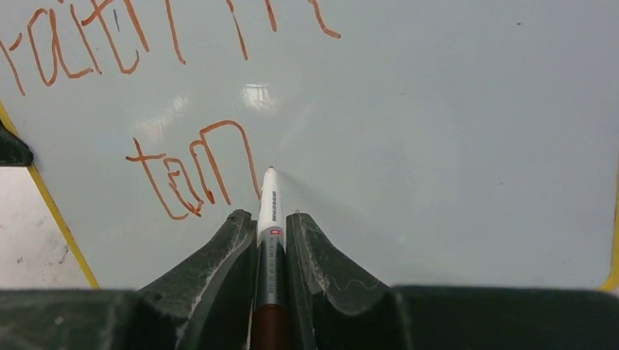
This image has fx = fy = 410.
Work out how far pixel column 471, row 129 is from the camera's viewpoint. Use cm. 21.9
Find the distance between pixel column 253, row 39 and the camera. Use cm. 21.0
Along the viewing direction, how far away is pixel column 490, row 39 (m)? 0.198
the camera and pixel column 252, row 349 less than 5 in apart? Yes
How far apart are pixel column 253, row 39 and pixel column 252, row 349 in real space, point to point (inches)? 6.3
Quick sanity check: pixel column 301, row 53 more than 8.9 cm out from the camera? Yes
